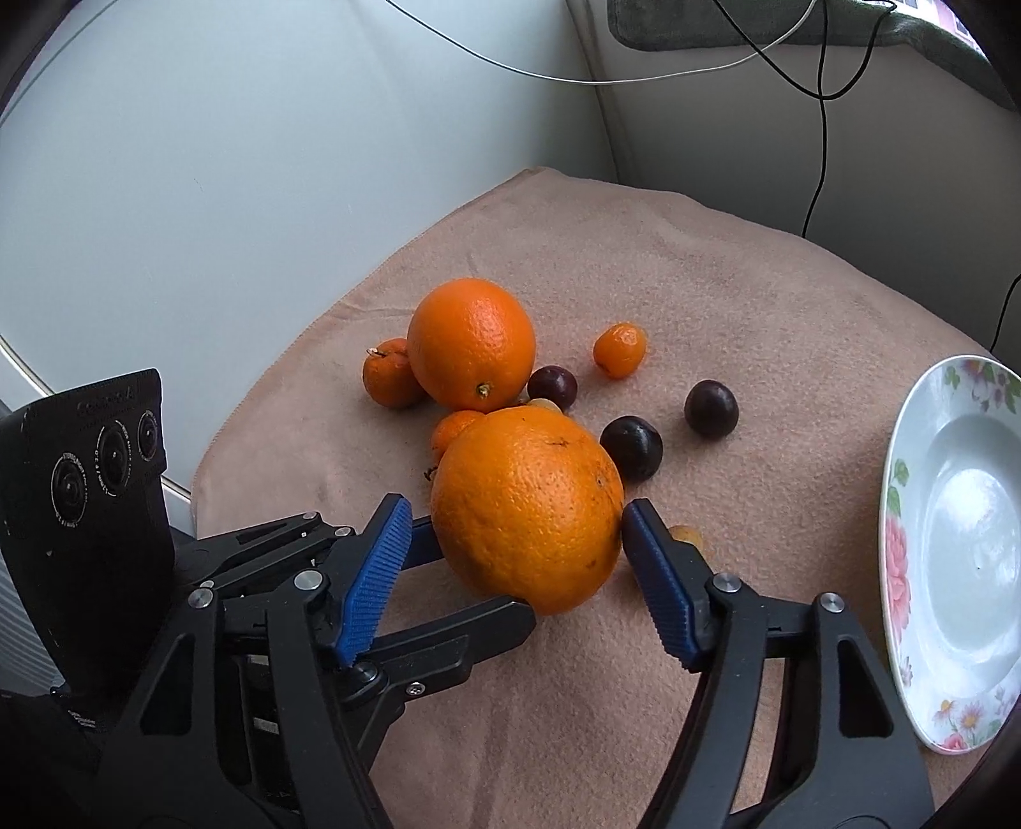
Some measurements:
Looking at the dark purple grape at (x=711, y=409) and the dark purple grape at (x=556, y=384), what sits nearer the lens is the dark purple grape at (x=711, y=409).
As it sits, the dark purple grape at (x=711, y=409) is 18 mm tall.
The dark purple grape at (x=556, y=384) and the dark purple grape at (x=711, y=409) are 72 mm apart.
